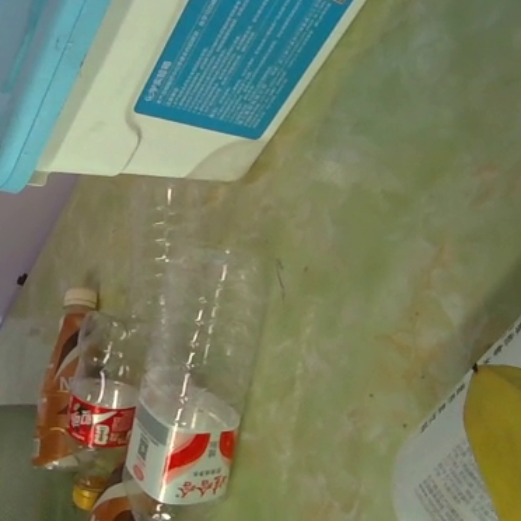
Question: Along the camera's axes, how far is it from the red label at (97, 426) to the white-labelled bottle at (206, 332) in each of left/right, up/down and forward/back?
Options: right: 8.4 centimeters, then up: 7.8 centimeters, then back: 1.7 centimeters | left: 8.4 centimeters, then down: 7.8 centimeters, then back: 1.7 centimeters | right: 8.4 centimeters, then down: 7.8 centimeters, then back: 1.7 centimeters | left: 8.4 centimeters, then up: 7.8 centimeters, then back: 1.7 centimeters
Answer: right: 8.4 centimeters, then up: 7.8 centimeters, then back: 1.7 centimeters

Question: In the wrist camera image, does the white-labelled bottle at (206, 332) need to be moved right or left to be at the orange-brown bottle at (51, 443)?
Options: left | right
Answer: left

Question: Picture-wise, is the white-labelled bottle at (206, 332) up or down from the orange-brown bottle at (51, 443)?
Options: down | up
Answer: up

